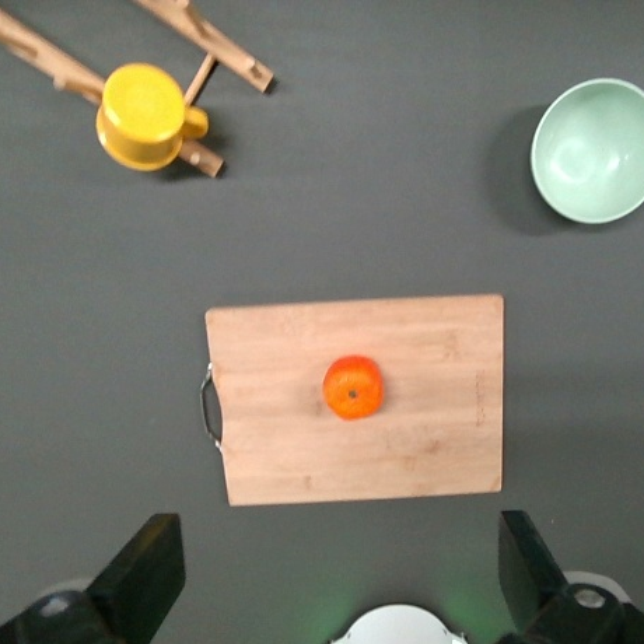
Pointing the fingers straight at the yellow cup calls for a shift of 19.0cm to the left and 22.6cm up.
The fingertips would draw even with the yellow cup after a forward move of 31.8cm.
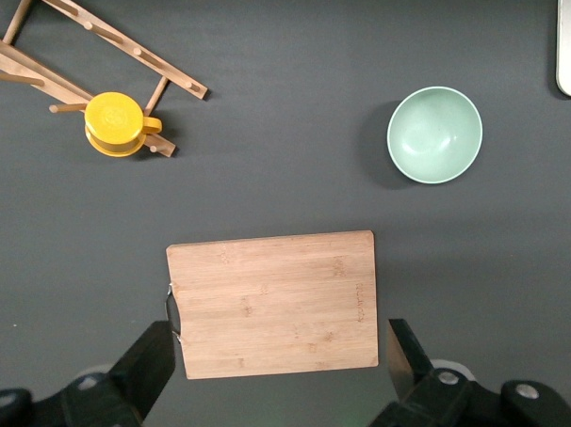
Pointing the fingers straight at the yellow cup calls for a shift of 22.3cm to the left and 13.5cm up.
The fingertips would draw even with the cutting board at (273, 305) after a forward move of 42.5cm.
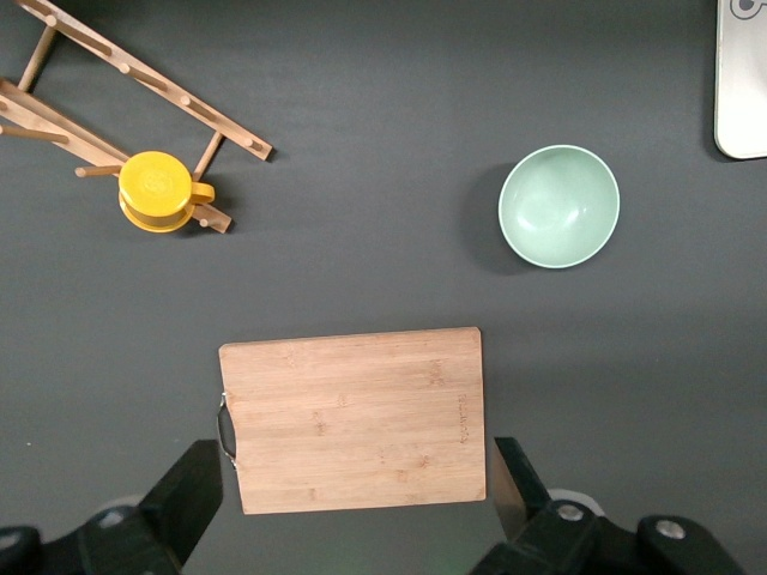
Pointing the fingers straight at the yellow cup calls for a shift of 21.5cm to the left and 13.1cm up.
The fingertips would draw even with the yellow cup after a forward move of 30.8cm.
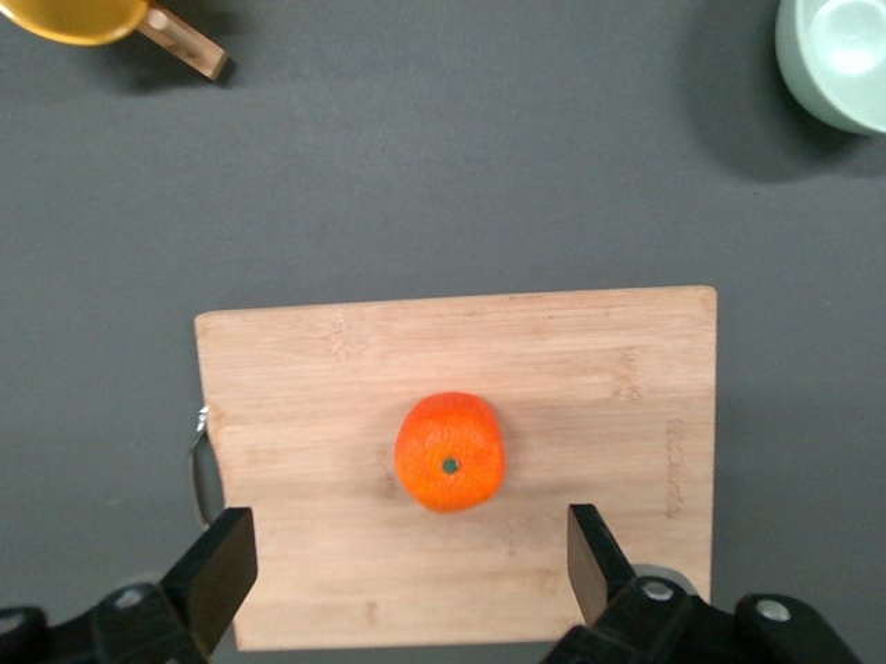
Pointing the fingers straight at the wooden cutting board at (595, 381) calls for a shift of 10.5cm to the right and 1.9cm up.
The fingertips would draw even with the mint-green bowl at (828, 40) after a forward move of 17.0cm.
